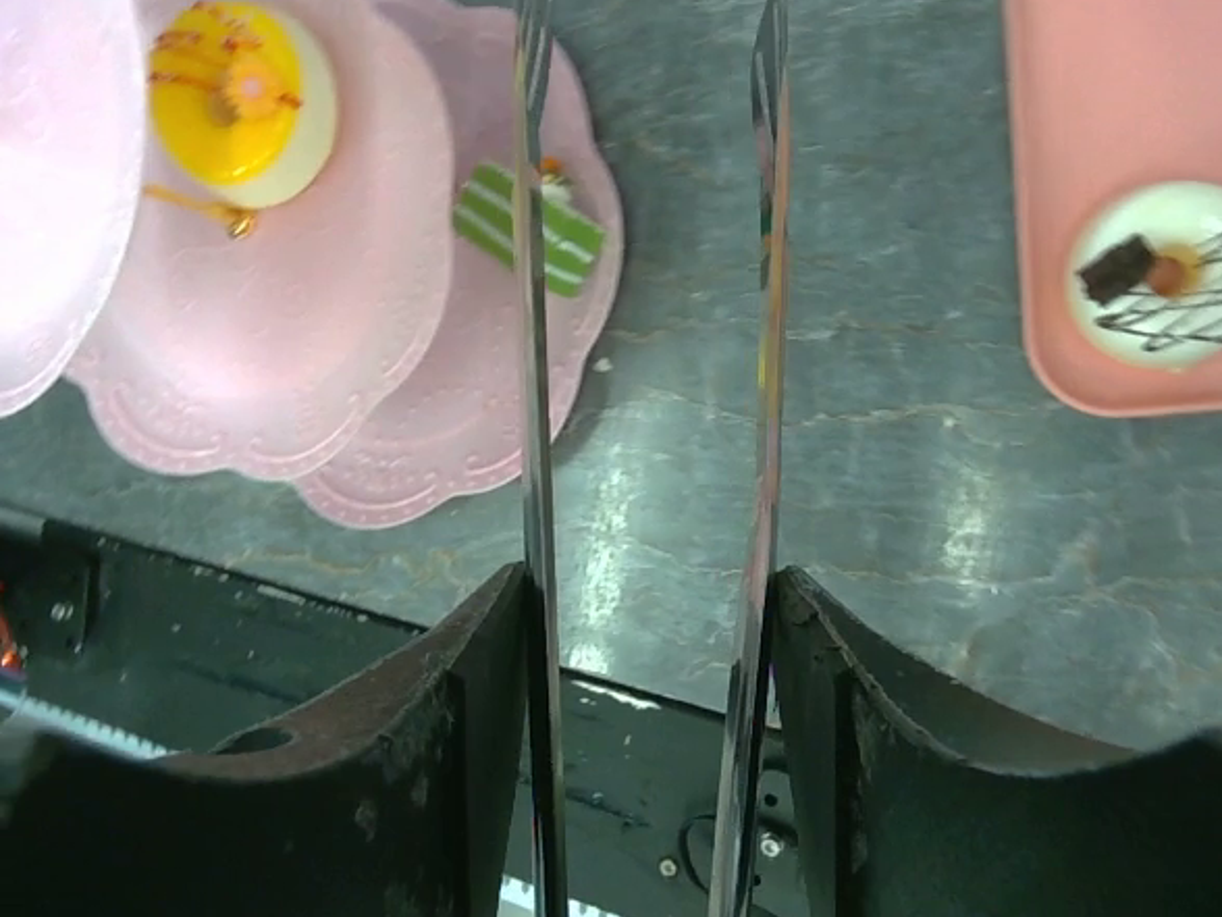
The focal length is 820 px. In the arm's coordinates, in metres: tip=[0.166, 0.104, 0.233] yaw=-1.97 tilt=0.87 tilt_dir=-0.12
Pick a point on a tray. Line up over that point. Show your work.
Tray: pixel (1144, 84)
Spot straight below the gripper: (811, 498)
Offset right in the image: about 0.129 m
Offset up in the image: about 0.161 m
Image right, in the arm's axes = (cos(yaw), sin(yaw)) = (cos(-1.97), sin(-1.97)) = (-0.389, -0.921)
Image up, in the arm's axes = (-sin(yaw), cos(yaw)) = (0.921, -0.389)
Move = offset right * image right + offset up * image up = 0.129 * (-0.389, -0.921) + 0.161 * (0.921, -0.389) = (0.098, -0.181) m
Goal = tip + move = (0.166, 0.104) + (0.098, -0.181) = (0.264, -0.077) m
Length of the move = sqrt(0.098^2 + (-0.181)^2) = 0.206 m
Lined up to begin with (within 0.02 m)? 0.206 >= 0.02, so no
